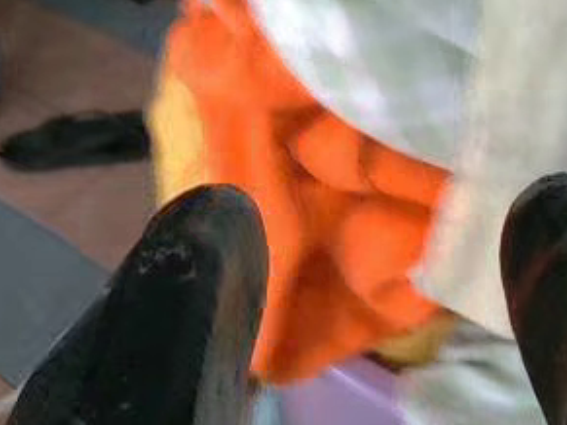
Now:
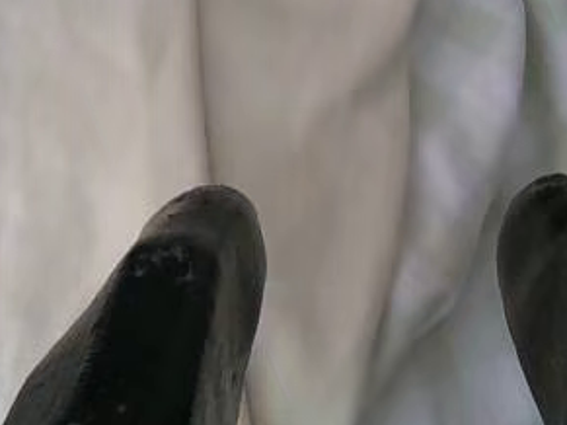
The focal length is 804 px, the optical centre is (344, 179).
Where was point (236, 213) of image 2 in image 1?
on the gripper
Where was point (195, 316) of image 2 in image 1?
on the gripper
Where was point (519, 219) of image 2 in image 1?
on the gripper
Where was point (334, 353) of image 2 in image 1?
out of view
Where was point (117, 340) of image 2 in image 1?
on the gripper
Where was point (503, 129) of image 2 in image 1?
out of view
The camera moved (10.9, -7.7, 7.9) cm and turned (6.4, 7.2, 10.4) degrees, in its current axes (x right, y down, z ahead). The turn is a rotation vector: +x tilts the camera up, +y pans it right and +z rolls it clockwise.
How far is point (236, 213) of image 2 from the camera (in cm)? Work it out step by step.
Match in image 1: it moves with the camera, so can't triangulate
Estimated depth ≈ 9.5 cm
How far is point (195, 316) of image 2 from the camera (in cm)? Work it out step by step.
Match in image 1: it moves with the camera, so can't triangulate
Estimated depth ≈ 7.0 cm
